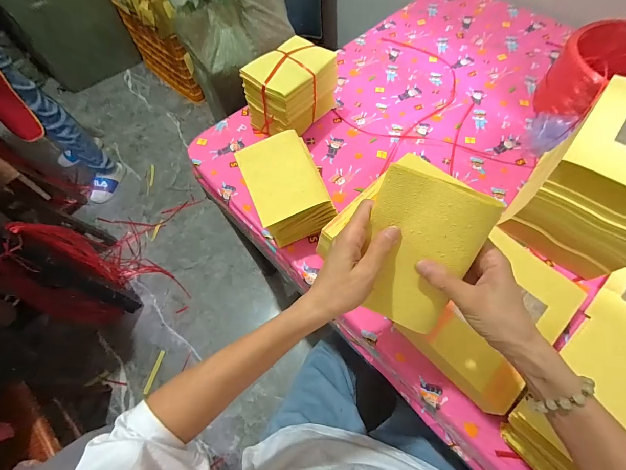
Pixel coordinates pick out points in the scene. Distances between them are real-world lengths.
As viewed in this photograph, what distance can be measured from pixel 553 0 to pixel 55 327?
1970mm

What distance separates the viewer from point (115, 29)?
5.763ft

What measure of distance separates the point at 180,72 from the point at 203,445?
1775 mm

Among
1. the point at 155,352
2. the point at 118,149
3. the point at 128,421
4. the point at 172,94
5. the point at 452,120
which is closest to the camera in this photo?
the point at 128,421

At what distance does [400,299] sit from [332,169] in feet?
1.203

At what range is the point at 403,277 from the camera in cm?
31.4

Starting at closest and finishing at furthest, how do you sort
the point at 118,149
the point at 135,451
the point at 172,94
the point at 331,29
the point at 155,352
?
1. the point at 135,451
2. the point at 155,352
3. the point at 331,29
4. the point at 118,149
5. the point at 172,94

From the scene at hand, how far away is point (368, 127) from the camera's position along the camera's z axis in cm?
67.3

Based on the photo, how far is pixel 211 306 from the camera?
1267mm

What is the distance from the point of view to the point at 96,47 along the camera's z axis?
1724mm

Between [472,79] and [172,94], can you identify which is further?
[172,94]

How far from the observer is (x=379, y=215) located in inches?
11.82

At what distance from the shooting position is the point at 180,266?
132.9 centimetres

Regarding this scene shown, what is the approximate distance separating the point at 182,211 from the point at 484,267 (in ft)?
4.650

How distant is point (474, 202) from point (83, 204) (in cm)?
175.5

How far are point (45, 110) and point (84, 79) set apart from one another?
0.766 metres

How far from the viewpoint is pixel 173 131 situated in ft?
5.571

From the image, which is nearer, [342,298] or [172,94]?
[342,298]

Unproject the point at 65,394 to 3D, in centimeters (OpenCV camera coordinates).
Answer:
(-88.1, 56.8, 107.0)

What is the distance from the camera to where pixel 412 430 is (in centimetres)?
61.2

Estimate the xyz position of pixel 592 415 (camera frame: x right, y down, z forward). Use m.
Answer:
(0.223, 0.144, 0.240)

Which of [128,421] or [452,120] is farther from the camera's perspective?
[452,120]

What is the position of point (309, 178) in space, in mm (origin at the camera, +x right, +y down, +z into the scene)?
(-6, -91, 487)
